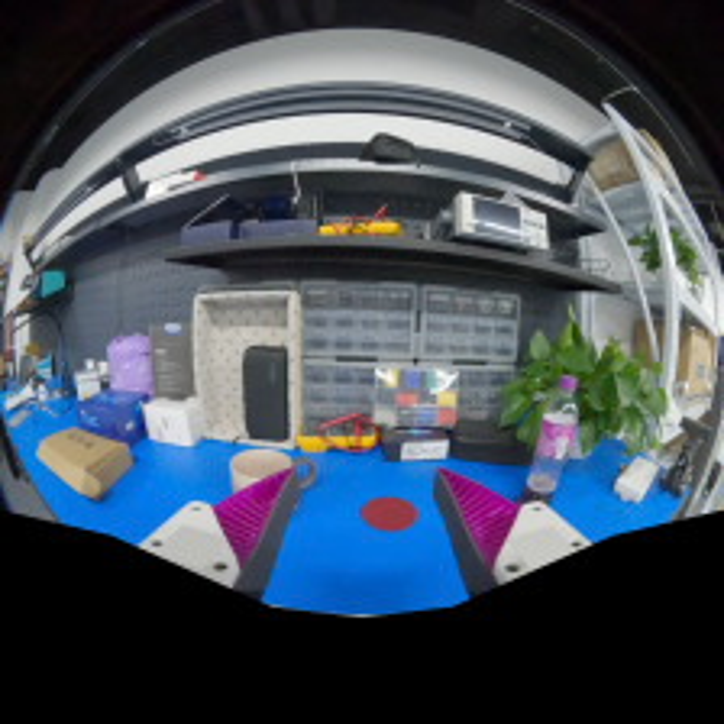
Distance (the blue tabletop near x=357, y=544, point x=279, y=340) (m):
0.470
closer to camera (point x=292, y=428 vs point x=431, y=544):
point x=431, y=544
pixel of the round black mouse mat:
No round black mouse mat in this image
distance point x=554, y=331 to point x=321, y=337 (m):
0.785
